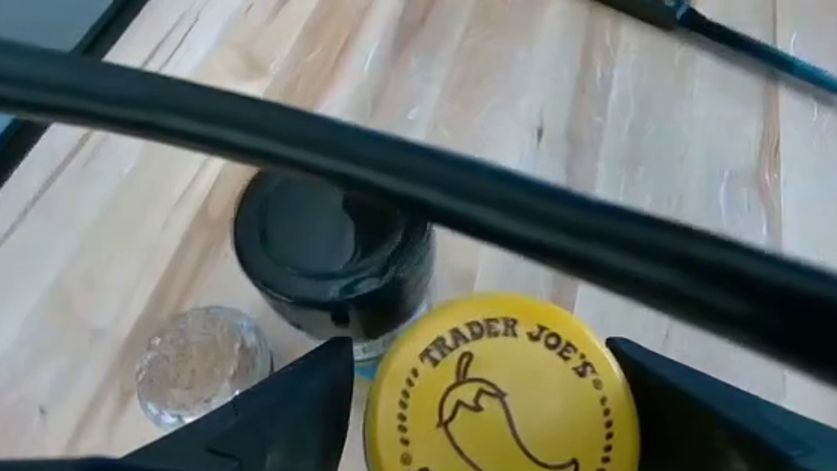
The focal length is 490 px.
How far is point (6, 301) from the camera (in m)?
0.208
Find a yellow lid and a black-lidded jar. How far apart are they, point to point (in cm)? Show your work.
Yellow lid: at (502, 420), depth ≈ 8.3 cm
Black-lidded jar: at (334, 254), depth ≈ 10.0 cm
Offset in the image plane ≈ 4.3 cm
Depth offset = 10.0 - 8.3 = 1.7 cm
Total distance = sqrt(offset in the image plane^2 + depth offset^2) = sqrt(4.3^2 + 1.7^2) = 4.6 cm
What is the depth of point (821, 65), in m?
0.270
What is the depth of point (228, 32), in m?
0.279
